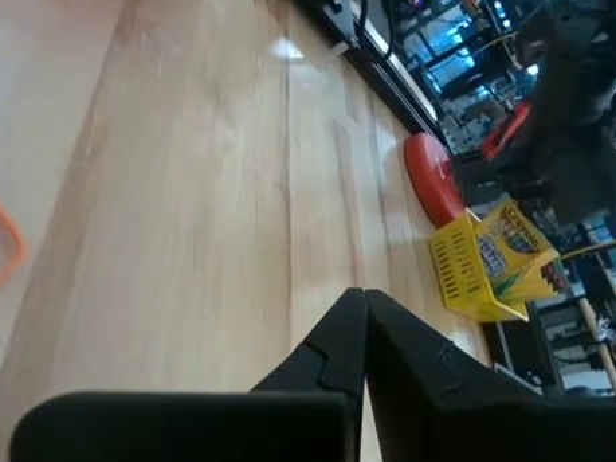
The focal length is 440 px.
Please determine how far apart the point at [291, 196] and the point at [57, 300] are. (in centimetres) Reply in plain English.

Straight-line distance, the point at [291, 196] to the point at [57, 300]: 17.7 cm.

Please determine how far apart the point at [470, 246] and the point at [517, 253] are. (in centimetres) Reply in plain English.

Straight-line distance, the point at [470, 246] to the point at [517, 253]: 4.8 cm.

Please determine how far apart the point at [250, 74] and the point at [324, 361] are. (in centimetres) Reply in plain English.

Straight-line distance, the point at [250, 74] to the point at [324, 361]: 29.6 cm.

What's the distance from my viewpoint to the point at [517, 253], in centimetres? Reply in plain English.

The point at [517, 253] appears at a camera distance of 43.8 cm.

